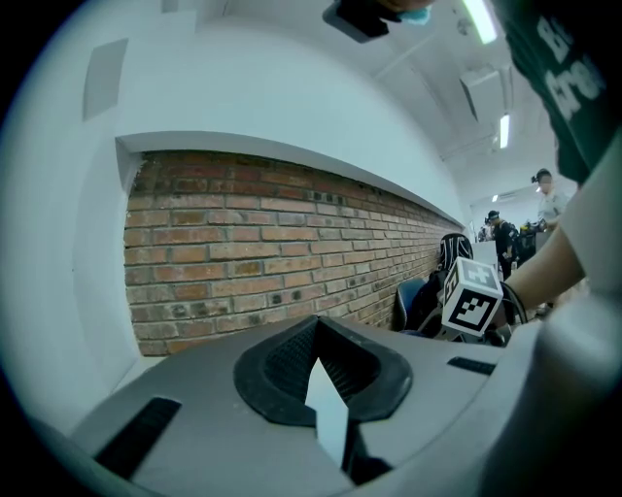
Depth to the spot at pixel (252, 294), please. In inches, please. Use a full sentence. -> Looking through the camera, the spot at pixel (252, 294) is about 18.1 in away.
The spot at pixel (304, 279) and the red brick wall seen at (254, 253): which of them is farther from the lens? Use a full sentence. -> As for the spot at pixel (304, 279) and the red brick wall seen at (254, 253), the farther away is the spot at pixel (304, 279).
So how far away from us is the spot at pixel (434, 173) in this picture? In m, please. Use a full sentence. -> The range from the camera to the spot at pixel (434, 173) is 1.385 m.
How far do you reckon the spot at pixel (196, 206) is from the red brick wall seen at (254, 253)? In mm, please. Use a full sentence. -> The distance from the spot at pixel (196, 206) to the red brick wall seen at (254, 253) is 255 mm.
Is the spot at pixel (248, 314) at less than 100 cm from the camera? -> yes
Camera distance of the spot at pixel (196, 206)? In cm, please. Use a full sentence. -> The camera is separated from the spot at pixel (196, 206) by 40.2 cm.
